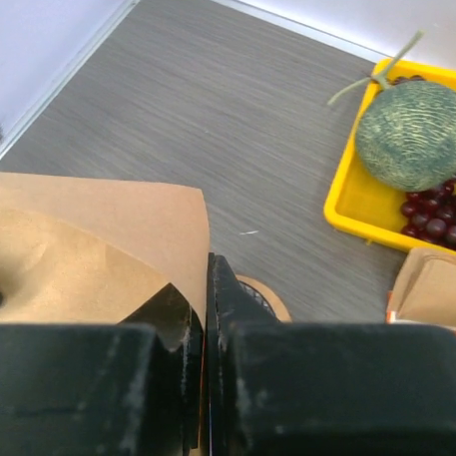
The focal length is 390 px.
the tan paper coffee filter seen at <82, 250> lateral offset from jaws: 0.05 metres left
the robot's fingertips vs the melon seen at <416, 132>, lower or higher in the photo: Lower
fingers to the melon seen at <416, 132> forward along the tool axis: 0.23 metres
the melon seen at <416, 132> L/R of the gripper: Right
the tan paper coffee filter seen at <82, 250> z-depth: 0.15 metres
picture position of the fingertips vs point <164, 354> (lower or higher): Higher
